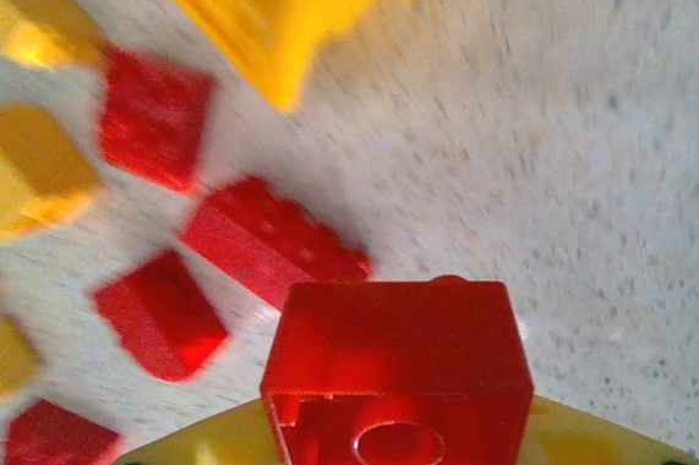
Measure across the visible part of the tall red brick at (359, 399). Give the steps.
Real size ≈ 3.2 cm
Endpoints: (263, 399), (531, 399)
Size in pixels = 531 - 263 = 268 px
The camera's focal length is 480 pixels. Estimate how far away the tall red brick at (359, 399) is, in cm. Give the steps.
Depth = focal length · real size / size in pixels = 480 · 3.2 / 268 = 5.7 cm
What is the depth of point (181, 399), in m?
0.225
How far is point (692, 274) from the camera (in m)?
0.169
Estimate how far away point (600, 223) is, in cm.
16.9
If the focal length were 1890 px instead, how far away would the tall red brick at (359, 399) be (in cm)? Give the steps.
Depth = focal length · real size / size in pixels = 1890 · 3.2 / 268 = 22.6 cm
